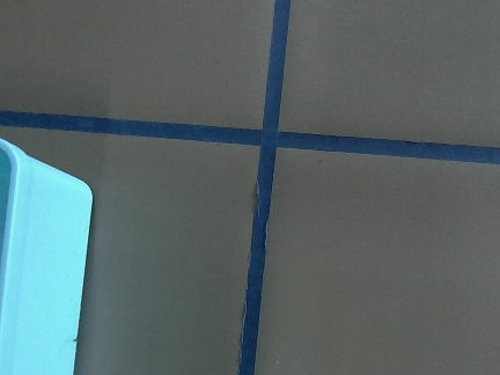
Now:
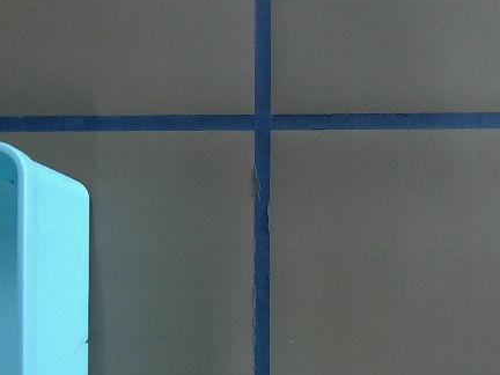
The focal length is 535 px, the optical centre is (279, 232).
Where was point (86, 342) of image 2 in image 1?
[74, 340]
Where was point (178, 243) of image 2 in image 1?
[174, 251]
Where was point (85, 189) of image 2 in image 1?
[88, 188]
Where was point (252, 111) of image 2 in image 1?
[260, 127]
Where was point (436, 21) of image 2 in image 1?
[455, 50]
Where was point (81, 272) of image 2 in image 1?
[75, 271]
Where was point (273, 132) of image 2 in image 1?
[279, 149]
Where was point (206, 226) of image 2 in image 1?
[203, 237]
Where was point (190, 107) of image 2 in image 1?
[199, 117]
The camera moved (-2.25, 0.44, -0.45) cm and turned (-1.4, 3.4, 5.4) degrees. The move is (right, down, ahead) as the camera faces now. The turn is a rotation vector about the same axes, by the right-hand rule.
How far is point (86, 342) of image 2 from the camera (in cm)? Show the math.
Match in image 1: (74, 340)
Lens distortion: small
Corrected for the turn = (74, 340) rotated by (1.4, -3.4, -5.4) degrees = (49, 350)
Parallax in x = 49 − 86 = -37 px
Pixels from centre = 49 − 279 = -230 px
Depth = (focal length × move right − pixels from centre × move ahead) ÷ parallax = (535 × (-2.25) − (-230) × (-0.45)) ÷ (-37) = (-1203.75 − 103.5) ÷ (-37) = -1307.25 ÷ (-37) = 35.3 cm
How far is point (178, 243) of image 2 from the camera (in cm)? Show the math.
Match in image 1: (174, 251)
Lens distortion: small
Corrected for the turn = (174, 251) rotated by (1.4, -3.4, -5.4) degrees = (142, 250)
Parallax in x = 142 − 178 = -36 px
Pixels from centre = 142 − 279 = -137 px
Depth = (focal length × move right − pixels from centre × move ahead) ÷ parallax = (535 × (-2.25) − (-137) × (-0.45)) ÷ (-36) = (-1203.75 − 61.65) ÷ (-36) = -1265.4 ÷ (-36) = 35.2 cm
